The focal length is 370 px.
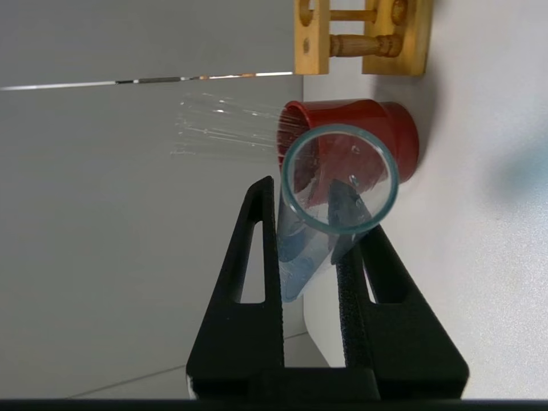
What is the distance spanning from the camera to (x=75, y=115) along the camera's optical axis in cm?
39.4

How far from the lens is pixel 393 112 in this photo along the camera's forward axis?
280 mm

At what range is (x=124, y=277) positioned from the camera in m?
0.480

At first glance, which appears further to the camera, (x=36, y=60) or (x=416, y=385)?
(x=36, y=60)

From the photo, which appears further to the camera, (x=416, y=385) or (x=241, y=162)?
(x=241, y=162)

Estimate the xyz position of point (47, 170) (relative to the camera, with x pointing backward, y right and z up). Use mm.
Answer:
(-404, -252, 38)

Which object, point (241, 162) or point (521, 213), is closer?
point (521, 213)

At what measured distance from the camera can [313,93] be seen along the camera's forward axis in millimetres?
448

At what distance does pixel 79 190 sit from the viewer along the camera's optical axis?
0.423 metres

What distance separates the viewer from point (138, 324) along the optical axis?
1.679 ft

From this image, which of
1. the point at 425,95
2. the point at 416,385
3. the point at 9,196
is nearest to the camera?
the point at 416,385

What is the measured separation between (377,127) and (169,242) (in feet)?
1.054

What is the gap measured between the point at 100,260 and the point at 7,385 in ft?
0.694

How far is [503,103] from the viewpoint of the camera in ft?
0.695

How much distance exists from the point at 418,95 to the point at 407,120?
0.019 m

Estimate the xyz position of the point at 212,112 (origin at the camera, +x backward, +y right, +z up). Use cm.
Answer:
(-44.7, -7.5, 11.4)

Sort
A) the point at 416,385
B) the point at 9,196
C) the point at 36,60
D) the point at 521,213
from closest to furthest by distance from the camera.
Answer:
the point at 416,385, the point at 521,213, the point at 36,60, the point at 9,196

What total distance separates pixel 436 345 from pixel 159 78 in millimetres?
414

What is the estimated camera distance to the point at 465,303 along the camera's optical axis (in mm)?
262

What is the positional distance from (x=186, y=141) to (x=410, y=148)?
0.890ft

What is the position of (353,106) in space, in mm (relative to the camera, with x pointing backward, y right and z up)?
(-274, 59, 74)

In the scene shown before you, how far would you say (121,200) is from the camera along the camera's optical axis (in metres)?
0.445

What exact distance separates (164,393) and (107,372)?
3.88 inches
